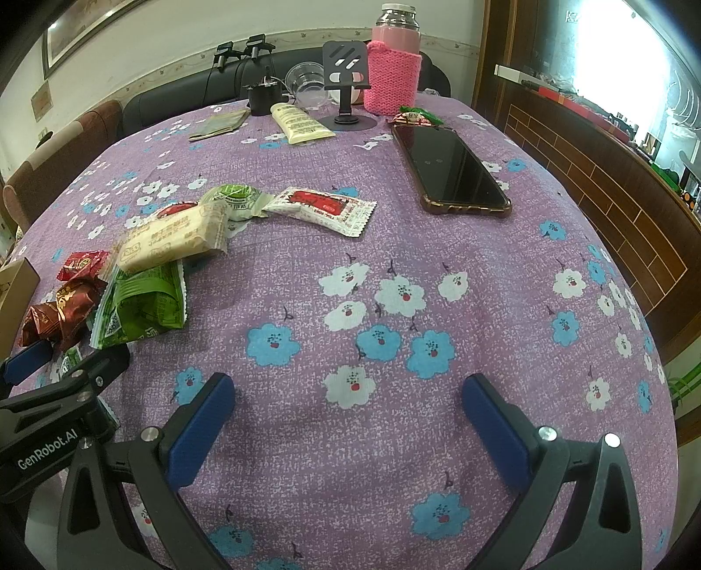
[INFO] camera range to the pink-sleeved bottle @ x=392, y=66: 255 mm
[INFO] the cream tube @ x=298, y=123 depth beyond the spot at x=438, y=187: 79 mm
[INFO] the phone stand @ x=346, y=75 observed depth: 255 mm
[INFO] lens-to-spot at x=251, y=451 distance: 93 mm
[INFO] 3D distance between the spot at x=438, y=187 and the cream tube @ x=298, y=123: 193 mm
[INFO] farther-by the black cup @ x=261, y=97 vs the spot at x=546, y=350: 218 mm
[INFO] distance from camera to the spot at x=376, y=236: 166 mm
[INFO] depth reading for the spot at x=480, y=261: 149 mm
